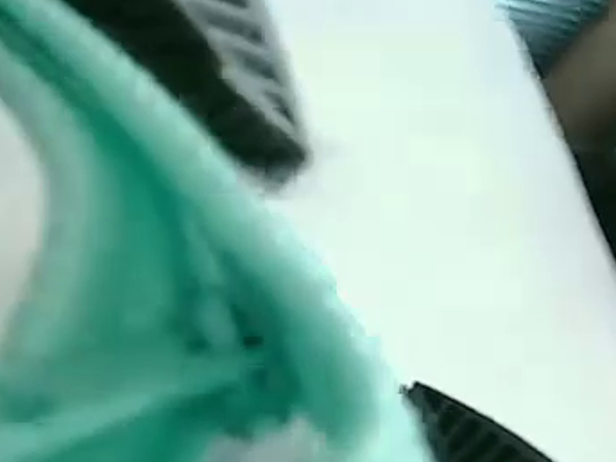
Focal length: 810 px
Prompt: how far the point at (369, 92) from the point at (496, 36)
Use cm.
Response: Around 14.9 cm.

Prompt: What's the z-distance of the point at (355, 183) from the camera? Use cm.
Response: About 42.6 cm from the camera.

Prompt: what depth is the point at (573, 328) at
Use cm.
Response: Close to 46.5 cm.

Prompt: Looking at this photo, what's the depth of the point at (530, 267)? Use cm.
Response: 47.0 cm.

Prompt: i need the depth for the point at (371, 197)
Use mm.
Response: About 429 mm.

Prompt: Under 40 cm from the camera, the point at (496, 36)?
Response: no

